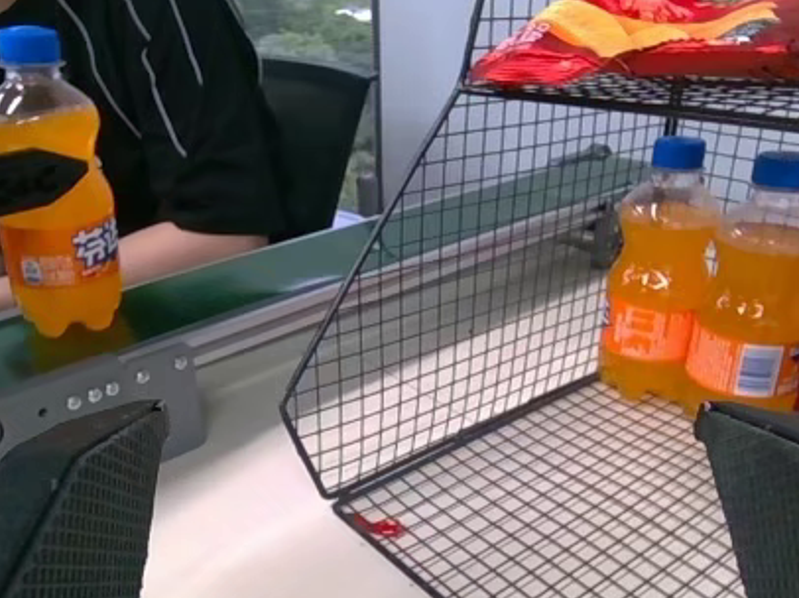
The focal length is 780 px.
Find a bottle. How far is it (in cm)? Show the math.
Position in the image: (670, 215)
Endpoints: (628, 398), (688, 138)
Size in pixels = sqrt((688 - 628)^2 + (398 - 138)^2) = 267 px
Actual size ≈ 15.3 cm
Distance = focal length * actual size / size in pixels = 780 * 15.3 / 267 = 44.7 cm
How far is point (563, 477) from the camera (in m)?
0.418
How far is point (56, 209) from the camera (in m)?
0.403
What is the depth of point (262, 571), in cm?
36.5
